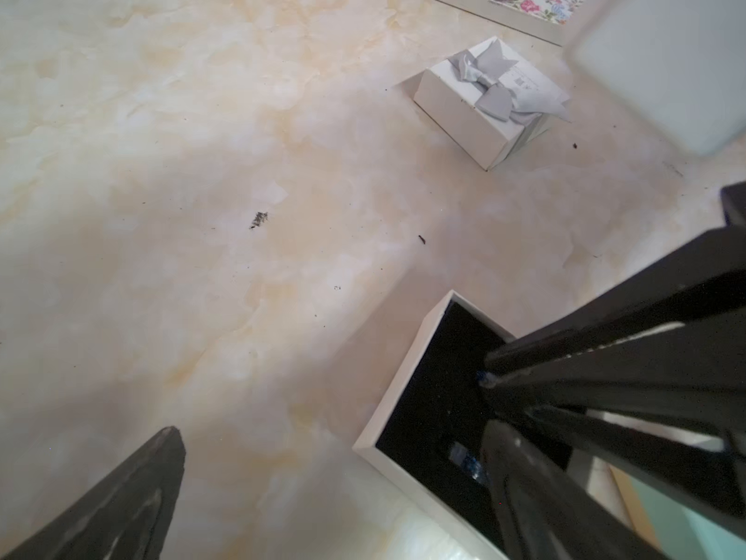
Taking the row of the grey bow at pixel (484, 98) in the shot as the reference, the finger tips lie below it.
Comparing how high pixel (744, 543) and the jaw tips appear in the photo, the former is lower.
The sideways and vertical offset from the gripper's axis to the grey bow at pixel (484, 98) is 0.10 m right and 0.09 m up.
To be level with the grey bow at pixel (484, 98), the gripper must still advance 0.17 m.
